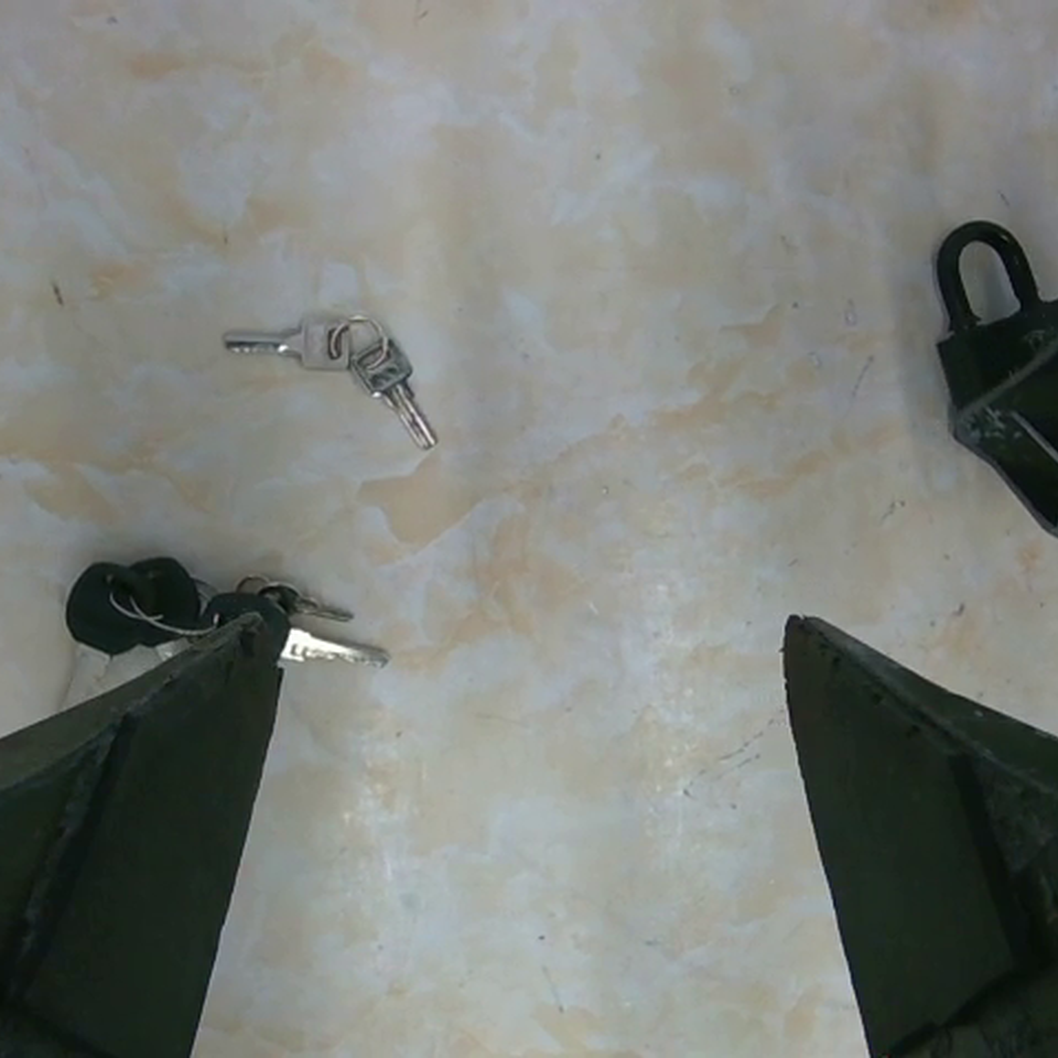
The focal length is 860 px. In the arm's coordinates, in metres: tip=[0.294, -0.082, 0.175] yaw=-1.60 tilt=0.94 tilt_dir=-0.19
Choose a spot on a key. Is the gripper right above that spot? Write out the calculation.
Key: at (318, 342)
Going straight down, the gripper lands at: (437, 608)
Offset right in the picture ≈ -0.043 m
Offset up in the picture ≈ 0.091 m
Picture right, in the arm's axes = (cos(yaw), sin(yaw)) = (cos(-1.60), sin(-1.60)) = (-0.029, -1.000)
Picture up, in the arm's axes = (-sin(yaw), cos(yaw)) = (1.000, -0.029)
Move = offset right × picture right + offset up × picture up = -0.043 × (-0.029, -1.000) + 0.091 × (1.000, -0.029) = (0.092, 0.040) m
Target = tip + move = (0.294, -0.082) + (0.092, 0.040) = (0.386, -0.042) m
Distance to move = √(0.092² + 0.040²) = 0.100 m
Lined up (within 0.02 m)? 0.100 ≥ 0.02, so no
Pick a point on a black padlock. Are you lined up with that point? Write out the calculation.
Black padlock: at (984, 353)
Going straight down, the gripper lands at: (437, 608)
Offset right in the picture ≈ 0.209 m
Offset up in the picture ≈ 0.097 m
Picture right, in the arm's axes = (cos(yaw), sin(yaw)) = (cos(-1.60), sin(-1.60)) = (-0.029, -1.000)
Picture up, in the arm's axes = (-sin(yaw), cos(yaw)) = (1.000, -0.029)
Move = offset right × picture right + offset up × picture up = 0.209 × (-0.029, -1.000) + 0.097 × (1.000, -0.029) = (0.091, -0.212) m
Target = tip + move = (0.294, -0.082) + (0.091, -0.212) = (0.385, -0.294) m
Distance to move = √(0.091² + (-0.212)²) = 0.231 m
Lined up (within 0.02 m)? 0.231 ≥ 0.02, so no
